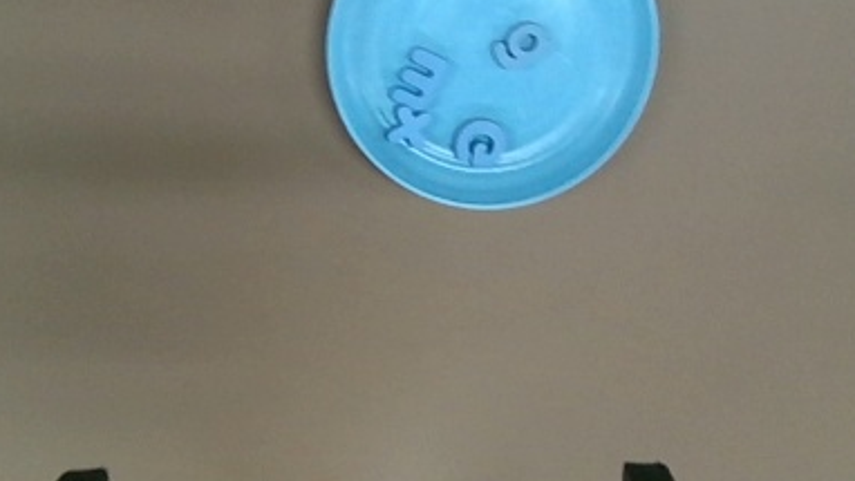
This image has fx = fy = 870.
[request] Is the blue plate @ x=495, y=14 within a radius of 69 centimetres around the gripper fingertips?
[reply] yes
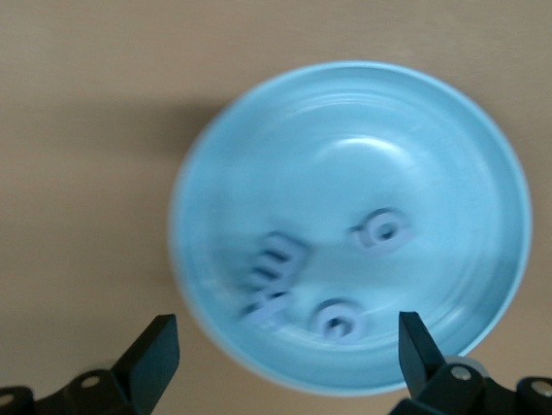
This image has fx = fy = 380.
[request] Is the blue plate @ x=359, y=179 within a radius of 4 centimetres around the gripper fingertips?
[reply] no
